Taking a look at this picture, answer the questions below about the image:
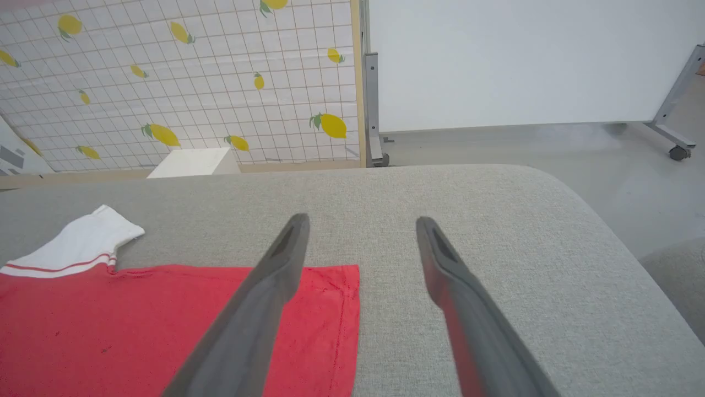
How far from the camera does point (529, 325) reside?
23.4 cm

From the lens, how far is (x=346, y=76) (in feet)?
2.534

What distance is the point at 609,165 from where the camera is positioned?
0.924 meters

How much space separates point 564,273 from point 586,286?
2.1 centimetres

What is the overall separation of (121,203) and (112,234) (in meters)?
0.084

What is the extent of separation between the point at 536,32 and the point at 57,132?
167.1 centimetres

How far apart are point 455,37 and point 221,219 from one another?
35.17 inches

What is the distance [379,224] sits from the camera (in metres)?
0.328

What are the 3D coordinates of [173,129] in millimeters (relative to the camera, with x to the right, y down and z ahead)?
(-606, -231, 903)

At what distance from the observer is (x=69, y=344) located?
0.765 ft

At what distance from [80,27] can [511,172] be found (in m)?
1.119

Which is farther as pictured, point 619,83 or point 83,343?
point 619,83

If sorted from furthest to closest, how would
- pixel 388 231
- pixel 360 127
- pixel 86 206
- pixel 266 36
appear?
pixel 360 127 → pixel 266 36 → pixel 86 206 → pixel 388 231

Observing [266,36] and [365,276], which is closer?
[365,276]

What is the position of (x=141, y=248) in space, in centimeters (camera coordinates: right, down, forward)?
(-25.3, 6.1, 31.8)

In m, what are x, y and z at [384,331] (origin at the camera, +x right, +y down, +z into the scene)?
(0.028, 0.116, 0.234)

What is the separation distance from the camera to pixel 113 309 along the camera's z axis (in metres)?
0.257

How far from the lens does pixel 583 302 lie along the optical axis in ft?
0.817

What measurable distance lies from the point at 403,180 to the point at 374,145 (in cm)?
62.1

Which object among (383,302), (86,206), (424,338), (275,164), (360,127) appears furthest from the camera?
(275,164)

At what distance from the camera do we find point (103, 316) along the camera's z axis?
0.252 meters

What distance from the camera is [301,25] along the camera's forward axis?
69.4 centimetres

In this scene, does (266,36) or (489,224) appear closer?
(489,224)
